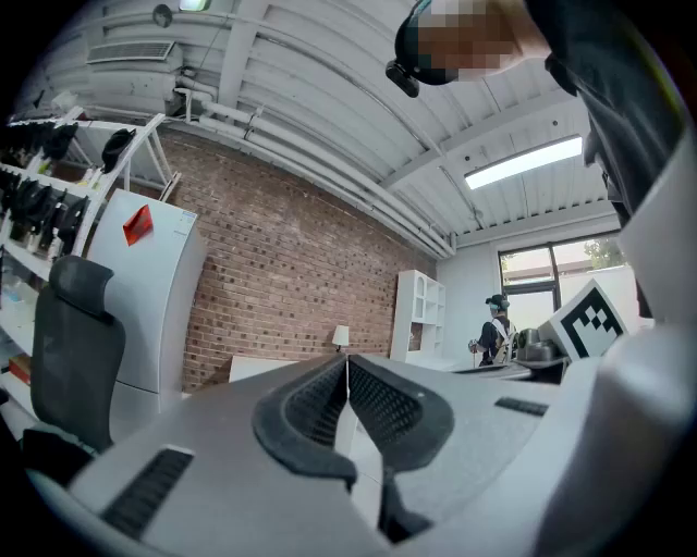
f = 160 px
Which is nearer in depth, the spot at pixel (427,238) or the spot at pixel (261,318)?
The spot at pixel (261,318).
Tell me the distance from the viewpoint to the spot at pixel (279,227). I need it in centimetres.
About 140 cm.
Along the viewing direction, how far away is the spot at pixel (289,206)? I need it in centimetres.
About 147 cm.
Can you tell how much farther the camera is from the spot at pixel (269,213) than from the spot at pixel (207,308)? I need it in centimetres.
About 35 cm.
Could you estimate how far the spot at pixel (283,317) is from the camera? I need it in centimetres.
About 134 cm.
